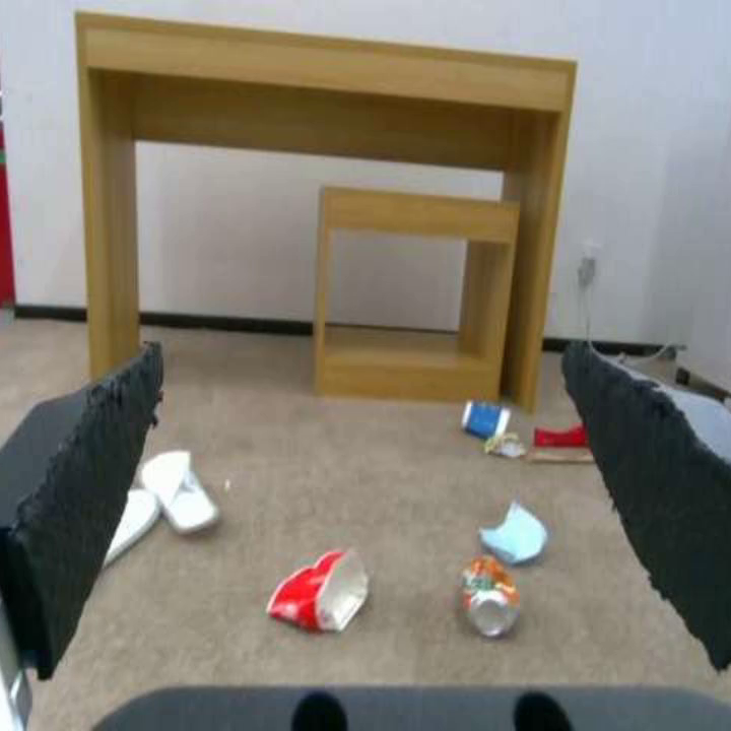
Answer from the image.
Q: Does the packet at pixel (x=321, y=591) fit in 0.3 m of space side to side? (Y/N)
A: Y
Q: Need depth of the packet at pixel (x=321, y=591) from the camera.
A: around 0.682 m
